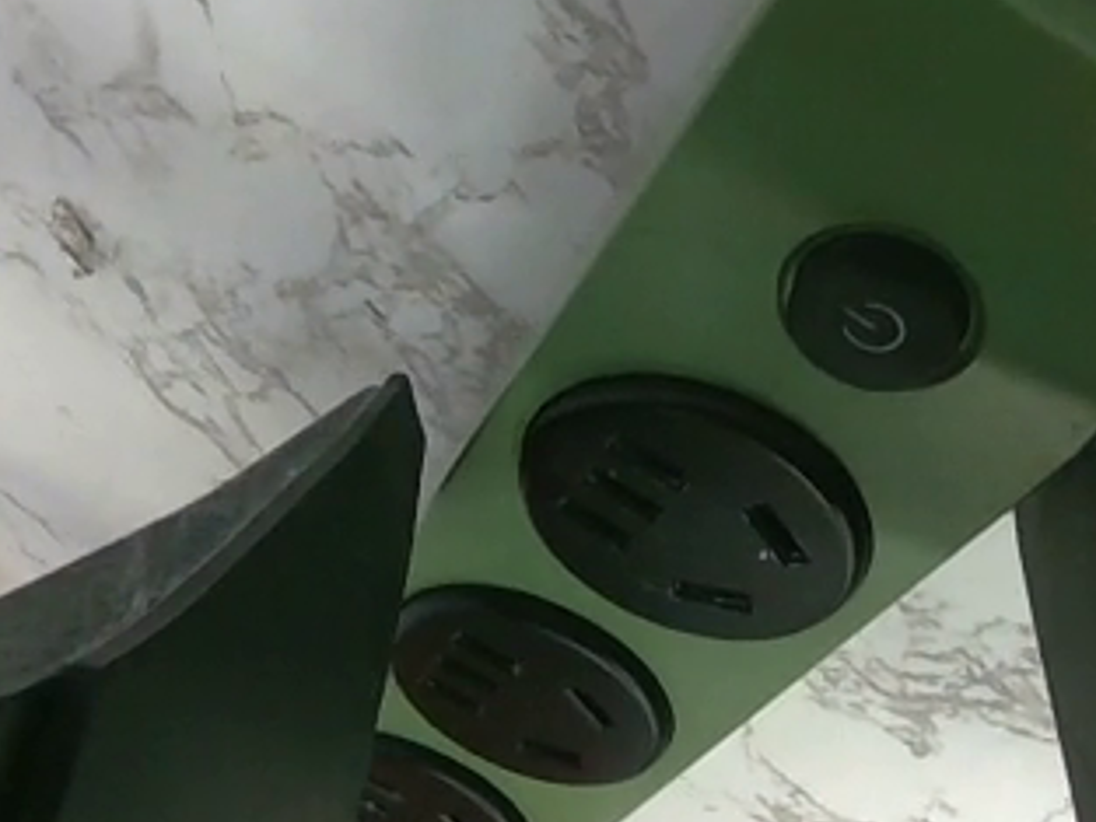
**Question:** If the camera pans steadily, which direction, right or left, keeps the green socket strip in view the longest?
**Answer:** right

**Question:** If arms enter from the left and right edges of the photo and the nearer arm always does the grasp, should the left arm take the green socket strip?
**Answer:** no

